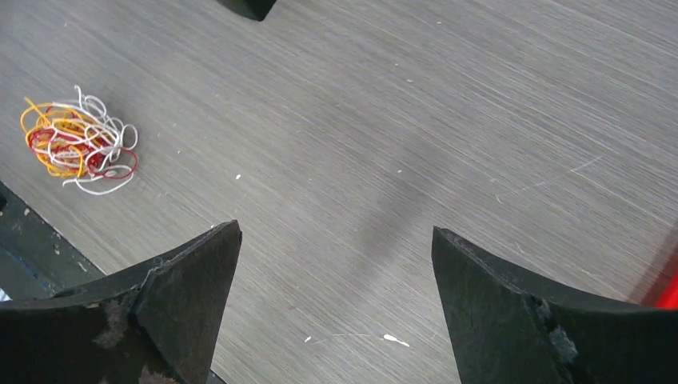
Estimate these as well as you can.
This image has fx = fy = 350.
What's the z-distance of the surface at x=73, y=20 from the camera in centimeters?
roughly 43.4 centimeters

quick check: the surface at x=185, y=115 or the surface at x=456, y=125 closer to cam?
the surface at x=456, y=125

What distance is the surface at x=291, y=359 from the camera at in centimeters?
roughly 35.7 centimeters

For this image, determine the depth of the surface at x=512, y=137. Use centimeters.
roughly 32.4 centimeters

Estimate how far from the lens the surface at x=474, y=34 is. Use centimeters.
roughly 33.5 centimeters

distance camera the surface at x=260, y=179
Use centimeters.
roughly 37.3 centimeters

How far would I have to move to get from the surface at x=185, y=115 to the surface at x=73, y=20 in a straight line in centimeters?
roughly 20.9 centimeters

